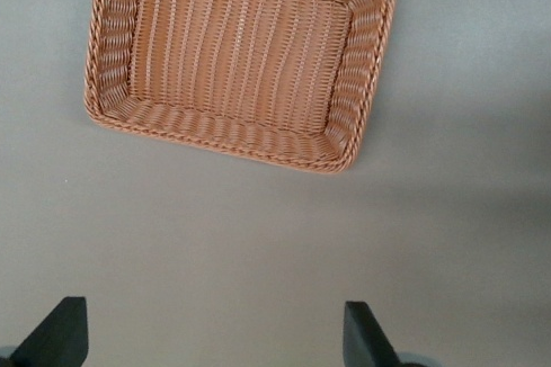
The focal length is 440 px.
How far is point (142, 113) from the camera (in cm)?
57.2
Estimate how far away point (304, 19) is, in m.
0.560
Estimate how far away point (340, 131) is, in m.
0.560
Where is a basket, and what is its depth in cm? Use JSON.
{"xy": [238, 47], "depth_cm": 57.2}
